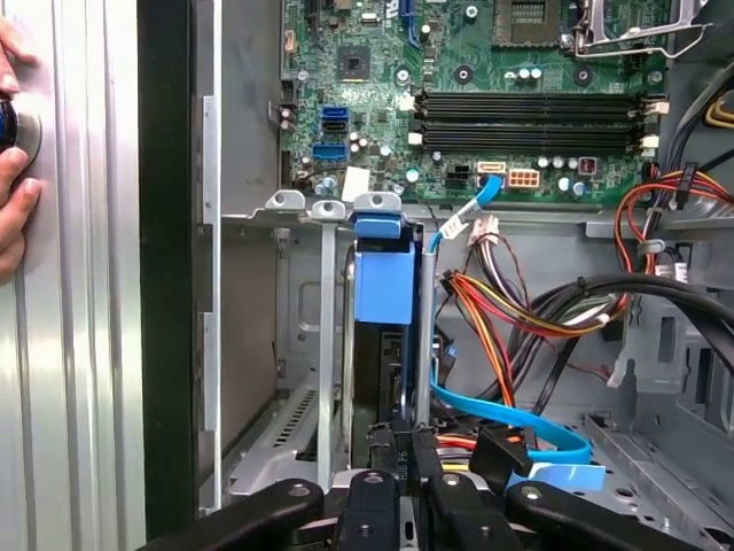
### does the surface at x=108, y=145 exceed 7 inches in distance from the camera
Yes.

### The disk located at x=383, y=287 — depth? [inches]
6.6 inches.

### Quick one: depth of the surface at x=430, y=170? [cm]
29.5 centimetres.

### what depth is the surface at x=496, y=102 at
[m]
0.284 metres.

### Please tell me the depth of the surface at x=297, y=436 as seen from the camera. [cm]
23.5 centimetres.

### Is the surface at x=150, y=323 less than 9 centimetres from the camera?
No.

